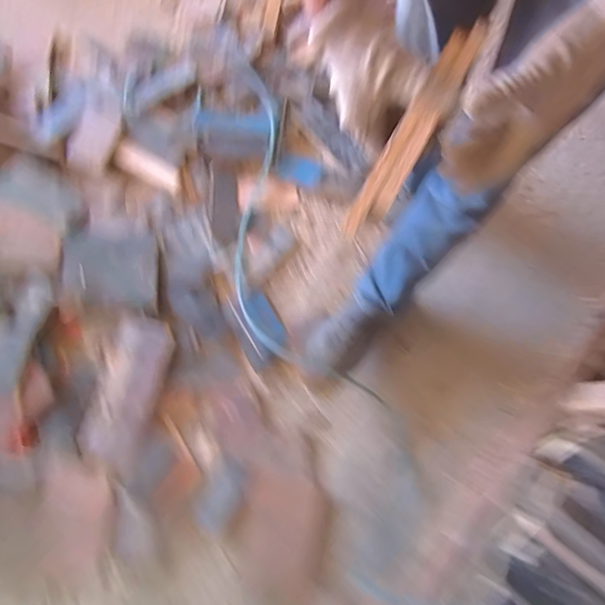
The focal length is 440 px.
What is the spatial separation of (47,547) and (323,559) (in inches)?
22.83

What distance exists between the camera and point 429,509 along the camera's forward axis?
0.913 meters

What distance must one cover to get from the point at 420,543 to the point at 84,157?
1185mm

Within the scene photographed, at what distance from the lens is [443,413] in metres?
0.986

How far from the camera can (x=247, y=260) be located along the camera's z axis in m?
1.051

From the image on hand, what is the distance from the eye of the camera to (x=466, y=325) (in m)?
1.017

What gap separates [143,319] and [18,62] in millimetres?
856

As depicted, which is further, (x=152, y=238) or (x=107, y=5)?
(x=107, y=5)

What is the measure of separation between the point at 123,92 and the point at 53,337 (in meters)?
0.664

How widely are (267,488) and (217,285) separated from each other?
0.467 m

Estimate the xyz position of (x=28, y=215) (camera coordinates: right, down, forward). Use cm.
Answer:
(-68.5, -21.8, 110.2)

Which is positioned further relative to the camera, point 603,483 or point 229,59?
point 229,59

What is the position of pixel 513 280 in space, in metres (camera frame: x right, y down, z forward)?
(0.488, -0.052, 1.017)

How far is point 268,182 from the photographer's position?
1122 millimetres

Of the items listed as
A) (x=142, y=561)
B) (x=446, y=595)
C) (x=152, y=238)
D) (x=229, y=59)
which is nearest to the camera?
(x=446, y=595)

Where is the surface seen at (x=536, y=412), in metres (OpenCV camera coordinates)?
(0.493, 0.233, 0.928)

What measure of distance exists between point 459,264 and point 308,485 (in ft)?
1.990

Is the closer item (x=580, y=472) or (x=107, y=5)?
(x=580, y=472)

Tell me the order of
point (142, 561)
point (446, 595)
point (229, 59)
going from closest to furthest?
point (446, 595) < point (142, 561) < point (229, 59)

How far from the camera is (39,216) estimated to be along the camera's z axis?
1113mm

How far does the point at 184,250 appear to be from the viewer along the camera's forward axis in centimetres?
107.0

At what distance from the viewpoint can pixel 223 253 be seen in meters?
1.089

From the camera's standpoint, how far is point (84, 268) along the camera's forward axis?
1004 millimetres
